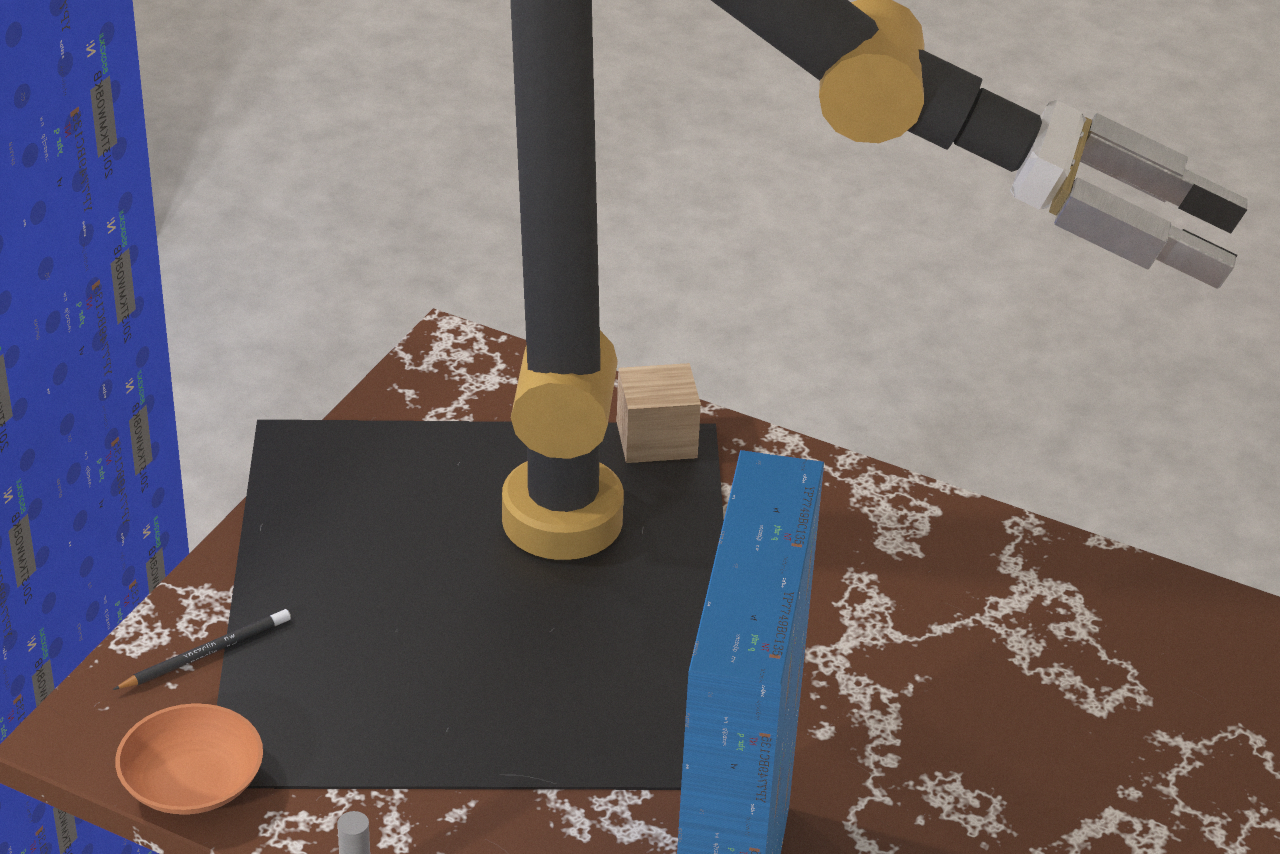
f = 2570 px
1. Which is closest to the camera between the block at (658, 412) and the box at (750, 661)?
the box
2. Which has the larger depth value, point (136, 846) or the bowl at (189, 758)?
point (136, 846)
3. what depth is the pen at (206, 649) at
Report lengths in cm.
185 cm
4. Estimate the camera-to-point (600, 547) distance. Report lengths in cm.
194 cm
